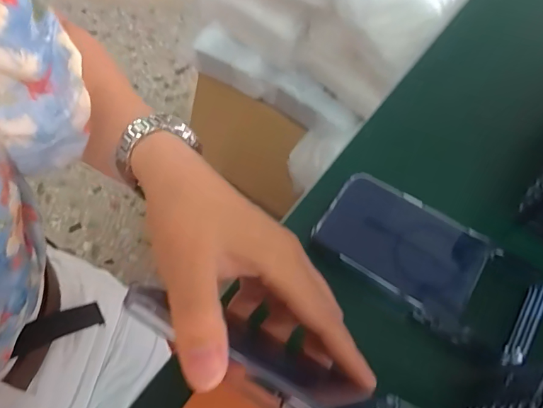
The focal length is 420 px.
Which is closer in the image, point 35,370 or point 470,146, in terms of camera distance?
point 35,370

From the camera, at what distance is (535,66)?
58.6cm

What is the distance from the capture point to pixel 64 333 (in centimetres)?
37.1

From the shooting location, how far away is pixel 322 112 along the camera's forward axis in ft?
2.344

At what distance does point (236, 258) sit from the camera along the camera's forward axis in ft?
0.664

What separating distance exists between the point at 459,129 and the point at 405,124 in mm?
78

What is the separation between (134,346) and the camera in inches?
18.42

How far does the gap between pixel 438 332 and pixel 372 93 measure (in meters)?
0.369

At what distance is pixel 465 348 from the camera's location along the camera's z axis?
1.041 feet

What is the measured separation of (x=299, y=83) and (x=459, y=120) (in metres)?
0.256

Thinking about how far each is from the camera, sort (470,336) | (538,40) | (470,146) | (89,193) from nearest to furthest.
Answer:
(470,336)
(538,40)
(470,146)
(89,193)

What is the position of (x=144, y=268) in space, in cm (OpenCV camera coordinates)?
(-33.5, 17.0, 108.5)

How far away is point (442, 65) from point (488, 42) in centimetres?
6.3

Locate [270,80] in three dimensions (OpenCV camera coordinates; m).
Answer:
(-0.003, -0.218, 0.734)

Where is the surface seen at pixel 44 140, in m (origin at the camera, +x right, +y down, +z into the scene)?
(-0.128, -0.036, 0.226)

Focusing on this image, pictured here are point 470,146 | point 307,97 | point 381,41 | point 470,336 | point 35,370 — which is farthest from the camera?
point 307,97

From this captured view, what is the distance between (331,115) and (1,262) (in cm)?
57.7

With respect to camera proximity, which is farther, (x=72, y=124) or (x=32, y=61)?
(x=72, y=124)

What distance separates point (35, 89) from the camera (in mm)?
210

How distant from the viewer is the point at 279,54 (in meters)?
0.732

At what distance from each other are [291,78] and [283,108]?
0.064m

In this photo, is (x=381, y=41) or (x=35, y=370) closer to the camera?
(x=35, y=370)

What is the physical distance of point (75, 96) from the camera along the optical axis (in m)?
0.226
